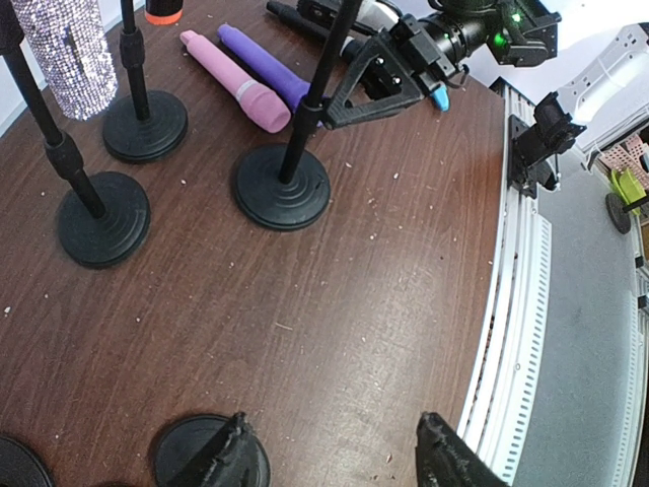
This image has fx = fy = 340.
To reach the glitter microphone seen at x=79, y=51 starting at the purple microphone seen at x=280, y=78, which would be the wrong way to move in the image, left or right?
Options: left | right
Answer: right
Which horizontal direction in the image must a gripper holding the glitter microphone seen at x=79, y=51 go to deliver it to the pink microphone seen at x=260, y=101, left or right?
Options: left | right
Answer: right
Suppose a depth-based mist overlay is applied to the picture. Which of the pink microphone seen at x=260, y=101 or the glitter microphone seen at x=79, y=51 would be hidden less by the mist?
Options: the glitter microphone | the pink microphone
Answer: the glitter microphone
